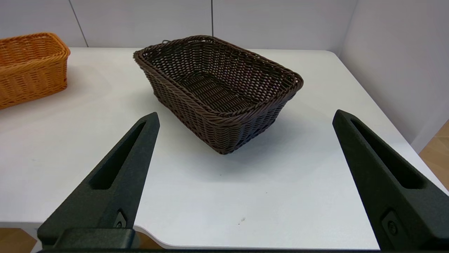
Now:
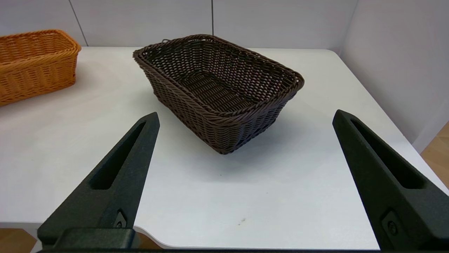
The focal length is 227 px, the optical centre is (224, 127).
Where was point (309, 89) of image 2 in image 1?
[308, 90]
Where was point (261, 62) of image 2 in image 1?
[261, 63]
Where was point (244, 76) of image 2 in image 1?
[243, 77]
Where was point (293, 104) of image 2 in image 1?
[293, 104]
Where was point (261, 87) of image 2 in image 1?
[260, 87]
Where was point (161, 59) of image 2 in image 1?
[161, 60]
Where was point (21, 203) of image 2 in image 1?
[21, 203]
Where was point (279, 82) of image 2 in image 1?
[278, 83]
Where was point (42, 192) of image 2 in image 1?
[43, 192]
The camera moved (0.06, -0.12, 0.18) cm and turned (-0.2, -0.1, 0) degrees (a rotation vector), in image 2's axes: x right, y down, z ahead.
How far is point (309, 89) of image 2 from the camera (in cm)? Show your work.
Same point in image 1: (308, 90)
Lens distortion: small
Corrected for the turn = (308, 90) rotated by (0.2, 0.1, 0) degrees = (308, 89)
Shift in x = 308 − 309 = -1 px, too small to triangulate
Depth ≈ 57.4 cm
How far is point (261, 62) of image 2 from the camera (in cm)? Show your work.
Same point in image 1: (261, 63)
Lens distortion: small
Corrected for the turn = (261, 63) rotated by (0.2, 0.1, 0) degrees = (261, 62)
Shift in x = 261 − 261 = 0 px, too small to triangulate
Depth ≈ 46.3 cm
